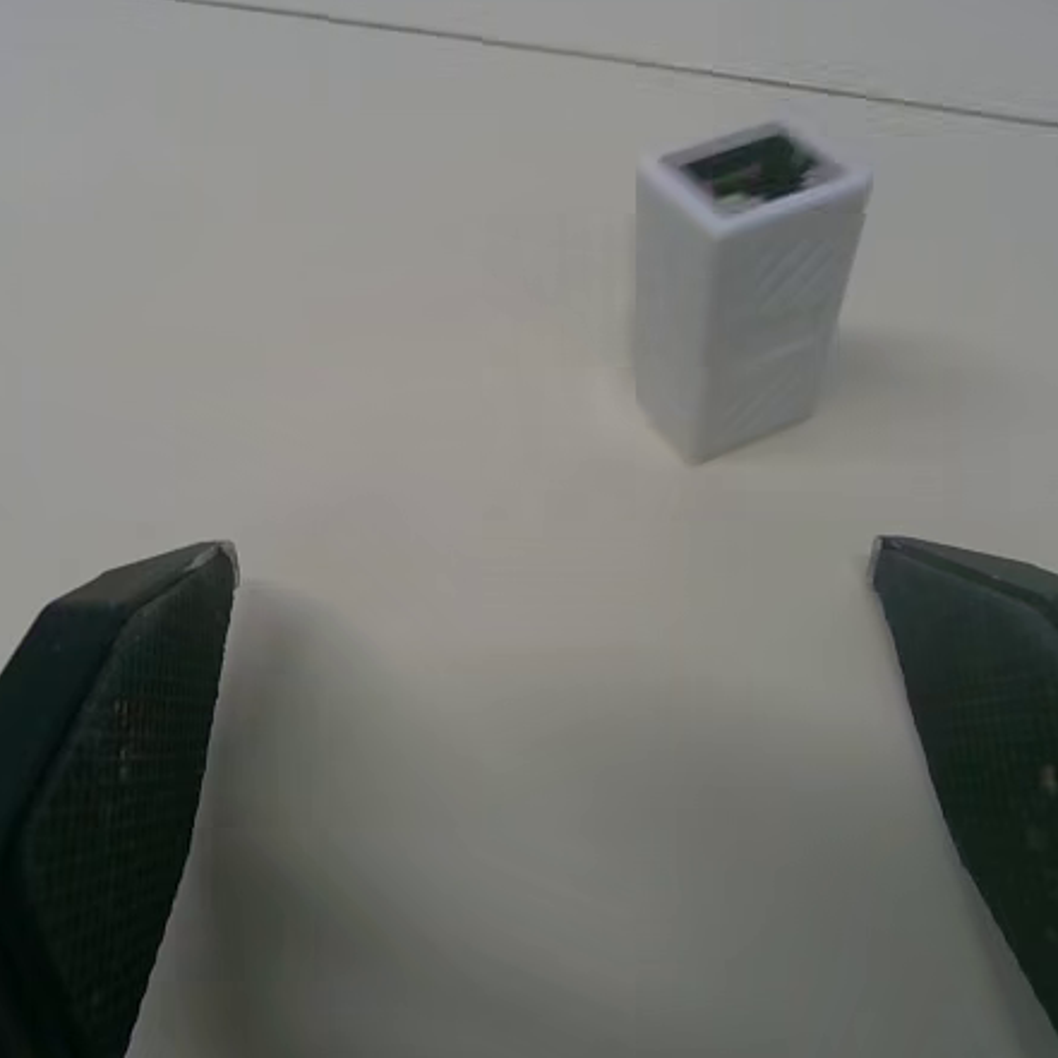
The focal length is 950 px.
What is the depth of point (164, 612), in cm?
8.0
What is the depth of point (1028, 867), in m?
0.07
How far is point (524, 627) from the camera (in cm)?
10.3
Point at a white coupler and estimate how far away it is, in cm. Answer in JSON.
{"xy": [747, 293], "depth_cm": 9.6}
